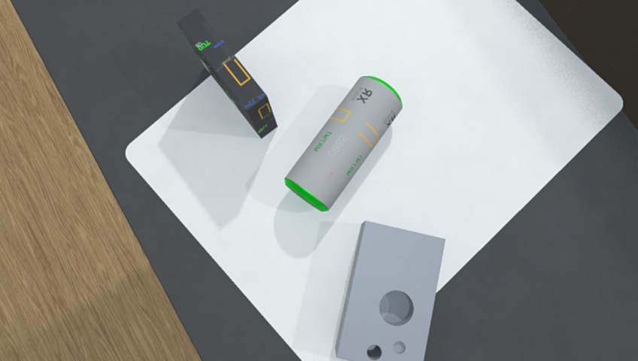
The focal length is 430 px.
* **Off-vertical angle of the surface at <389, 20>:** 90 degrees
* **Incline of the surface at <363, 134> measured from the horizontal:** 28 degrees
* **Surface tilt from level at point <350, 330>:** 0 degrees
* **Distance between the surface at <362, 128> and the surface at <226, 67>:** 5 inches
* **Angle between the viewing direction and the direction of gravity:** 10 degrees
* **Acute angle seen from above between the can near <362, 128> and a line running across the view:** 54 degrees
